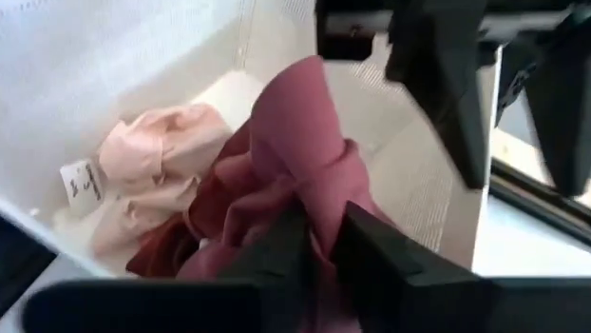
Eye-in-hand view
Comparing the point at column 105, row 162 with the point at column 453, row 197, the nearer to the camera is the point at column 453, row 197.
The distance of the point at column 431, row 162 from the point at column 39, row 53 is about 0.31 m.
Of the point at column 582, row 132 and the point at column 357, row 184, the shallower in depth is the point at column 357, row 184.
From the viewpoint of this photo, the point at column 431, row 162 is 0.27 m away.
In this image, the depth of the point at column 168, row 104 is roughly 0.37 m.
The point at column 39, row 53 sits 0.20 m from the camera.
